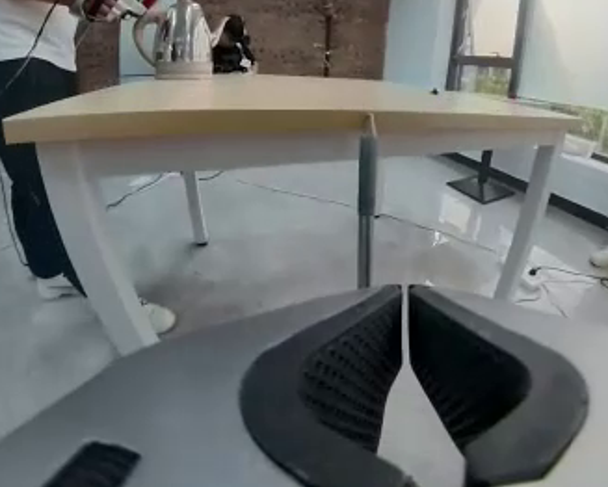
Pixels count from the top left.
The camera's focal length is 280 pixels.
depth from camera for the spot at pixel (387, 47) About 2.952 m from the camera.
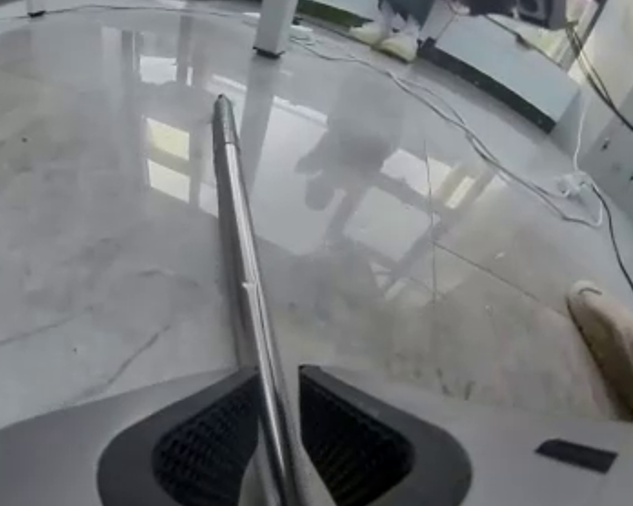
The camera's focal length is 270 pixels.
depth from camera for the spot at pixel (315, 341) About 0.150 m from the camera.
